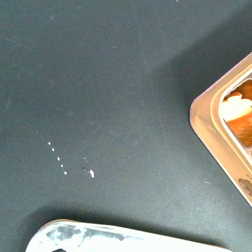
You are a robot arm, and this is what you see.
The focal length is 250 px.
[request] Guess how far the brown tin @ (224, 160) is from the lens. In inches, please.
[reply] 8.3
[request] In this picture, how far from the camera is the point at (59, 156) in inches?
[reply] 8.3
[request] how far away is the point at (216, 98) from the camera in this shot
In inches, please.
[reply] 6.8
